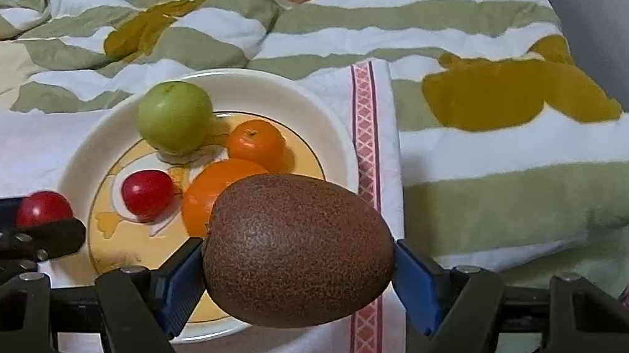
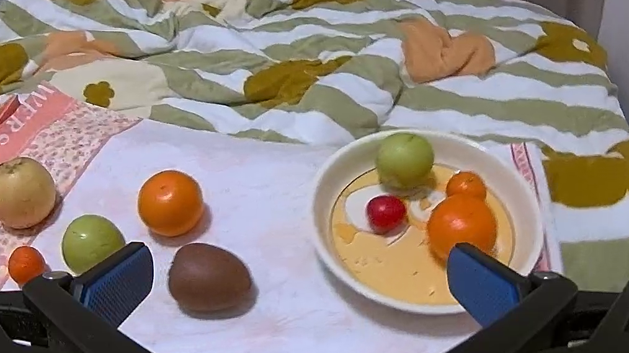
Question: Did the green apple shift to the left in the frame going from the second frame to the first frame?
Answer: yes

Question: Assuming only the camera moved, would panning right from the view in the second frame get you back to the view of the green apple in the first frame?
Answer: yes

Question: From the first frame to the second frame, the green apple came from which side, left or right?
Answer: left

